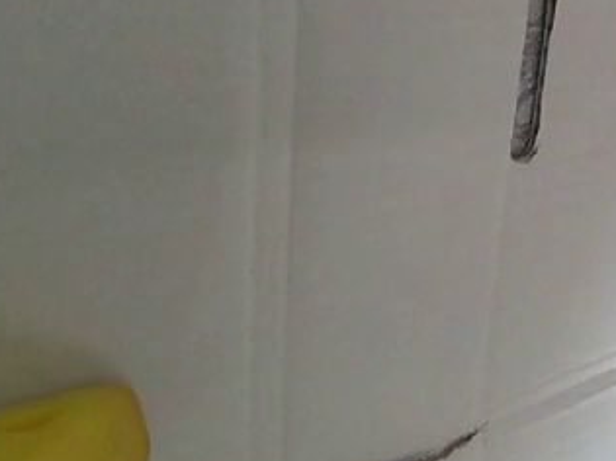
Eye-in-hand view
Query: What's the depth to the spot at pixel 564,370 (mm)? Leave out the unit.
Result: 150
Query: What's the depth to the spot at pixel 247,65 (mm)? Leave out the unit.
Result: 93
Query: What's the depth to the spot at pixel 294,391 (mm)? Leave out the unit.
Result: 117
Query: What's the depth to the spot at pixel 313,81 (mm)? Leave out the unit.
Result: 99
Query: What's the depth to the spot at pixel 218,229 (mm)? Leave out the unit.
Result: 100
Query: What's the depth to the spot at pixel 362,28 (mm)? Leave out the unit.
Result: 99
